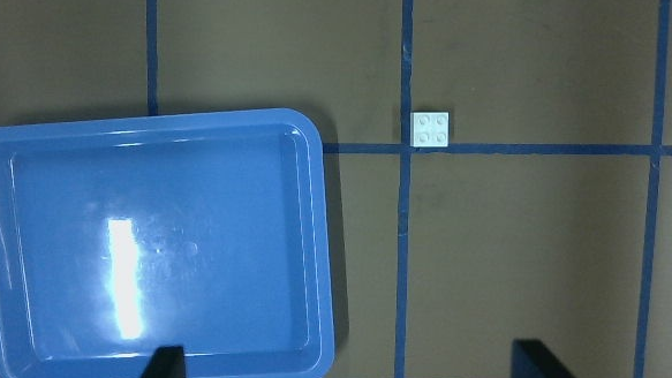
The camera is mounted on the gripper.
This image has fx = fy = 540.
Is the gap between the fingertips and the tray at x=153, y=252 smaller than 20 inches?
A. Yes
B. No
A. Yes
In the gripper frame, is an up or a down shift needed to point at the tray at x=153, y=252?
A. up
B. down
B. down
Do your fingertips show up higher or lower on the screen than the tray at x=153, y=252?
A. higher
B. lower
B. lower
